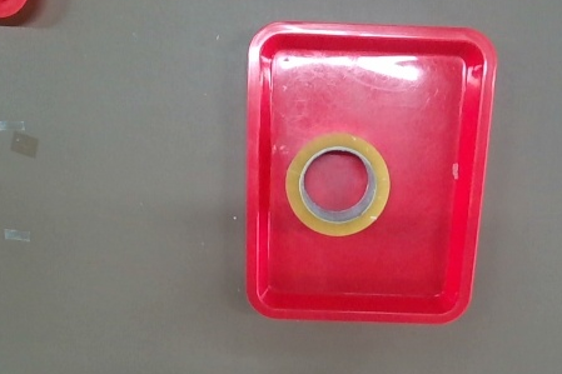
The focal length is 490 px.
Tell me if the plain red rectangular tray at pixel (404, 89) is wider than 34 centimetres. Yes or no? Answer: no
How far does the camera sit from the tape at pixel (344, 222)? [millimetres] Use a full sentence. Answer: The tape at pixel (344, 222) lies at roughly 526 millimetres from the camera.
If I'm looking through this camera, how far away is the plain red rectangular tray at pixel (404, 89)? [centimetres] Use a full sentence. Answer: The camera is separated from the plain red rectangular tray at pixel (404, 89) by 54.3 centimetres.
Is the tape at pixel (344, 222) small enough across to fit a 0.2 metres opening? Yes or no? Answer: yes
